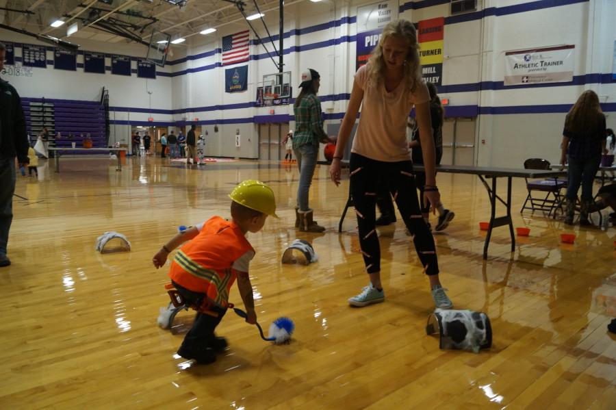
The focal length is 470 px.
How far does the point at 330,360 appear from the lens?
6.76ft

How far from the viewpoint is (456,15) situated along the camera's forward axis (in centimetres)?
1695

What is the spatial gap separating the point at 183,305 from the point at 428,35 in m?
17.8

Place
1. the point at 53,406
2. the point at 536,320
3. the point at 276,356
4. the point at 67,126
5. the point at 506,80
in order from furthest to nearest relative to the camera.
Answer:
the point at 67,126
the point at 506,80
the point at 536,320
the point at 276,356
the point at 53,406

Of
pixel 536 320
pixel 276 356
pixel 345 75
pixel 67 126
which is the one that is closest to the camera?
pixel 276 356

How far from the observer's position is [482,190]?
998 cm

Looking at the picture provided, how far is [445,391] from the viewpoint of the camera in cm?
179

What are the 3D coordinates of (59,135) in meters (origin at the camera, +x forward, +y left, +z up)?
(26.86, 14.28, 3.97)

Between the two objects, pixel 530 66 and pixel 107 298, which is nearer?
pixel 107 298

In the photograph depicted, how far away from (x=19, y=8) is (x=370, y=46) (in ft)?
59.0

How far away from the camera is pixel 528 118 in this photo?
15617 millimetres

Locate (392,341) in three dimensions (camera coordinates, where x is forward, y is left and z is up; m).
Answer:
(2.27, -0.41, -0.66)

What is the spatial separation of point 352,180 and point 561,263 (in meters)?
2.26

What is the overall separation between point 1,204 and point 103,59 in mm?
28978

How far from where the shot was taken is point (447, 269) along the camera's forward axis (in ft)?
12.0

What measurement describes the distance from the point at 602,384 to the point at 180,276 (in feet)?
5.81

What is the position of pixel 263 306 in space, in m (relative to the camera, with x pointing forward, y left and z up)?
(2.74, 0.26, -0.60)

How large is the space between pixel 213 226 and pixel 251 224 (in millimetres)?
196

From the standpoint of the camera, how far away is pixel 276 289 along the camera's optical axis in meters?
3.08

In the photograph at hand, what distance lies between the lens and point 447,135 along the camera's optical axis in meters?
17.9

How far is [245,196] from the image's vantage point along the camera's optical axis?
6.64ft

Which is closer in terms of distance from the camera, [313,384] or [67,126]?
[313,384]

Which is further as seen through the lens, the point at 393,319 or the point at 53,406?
the point at 393,319
